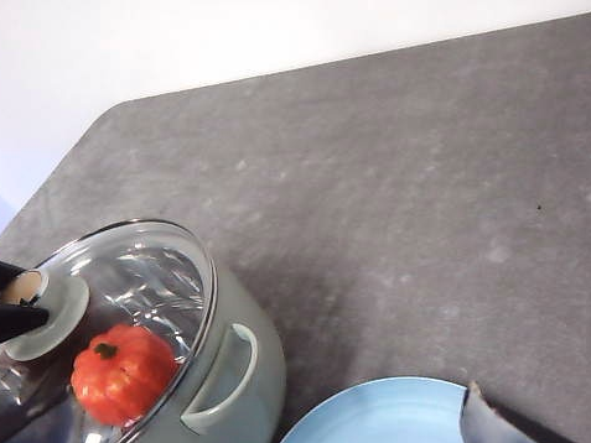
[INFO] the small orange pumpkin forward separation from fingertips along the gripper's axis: 0.251 meters
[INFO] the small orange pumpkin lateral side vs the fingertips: left
